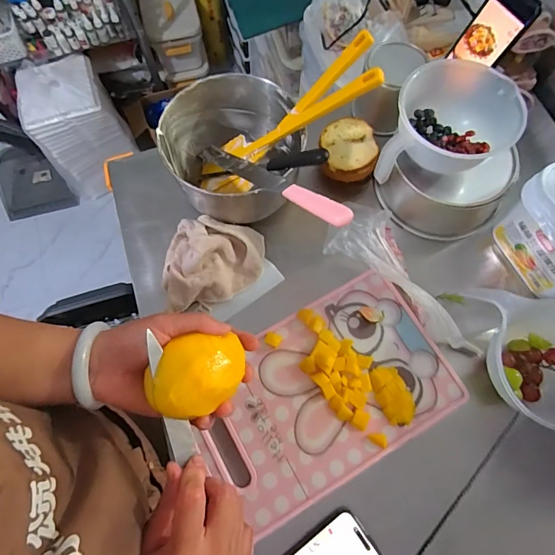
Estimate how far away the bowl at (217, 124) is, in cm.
59.1
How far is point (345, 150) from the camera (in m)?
0.618
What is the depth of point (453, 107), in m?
0.504
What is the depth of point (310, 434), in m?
0.529
